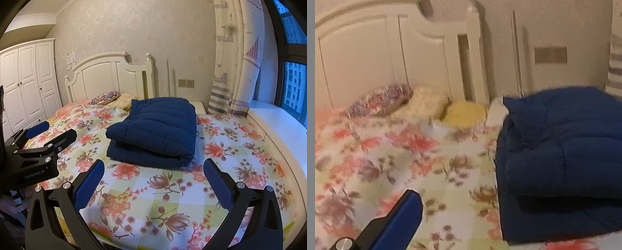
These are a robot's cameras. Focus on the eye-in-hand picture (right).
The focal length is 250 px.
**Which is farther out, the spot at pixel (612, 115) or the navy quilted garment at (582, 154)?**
I'd go with the spot at pixel (612, 115).

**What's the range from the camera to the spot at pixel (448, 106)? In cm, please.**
The spot at pixel (448, 106) sits about 129.1 cm away.

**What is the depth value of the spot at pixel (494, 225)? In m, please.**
Looks like 0.332 m.

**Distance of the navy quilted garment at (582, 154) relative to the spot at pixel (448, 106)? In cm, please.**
About 106.4 cm apart.

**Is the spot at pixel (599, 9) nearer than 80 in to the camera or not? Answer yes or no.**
Yes

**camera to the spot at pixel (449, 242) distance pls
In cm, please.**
Its depth is about 31.6 cm.

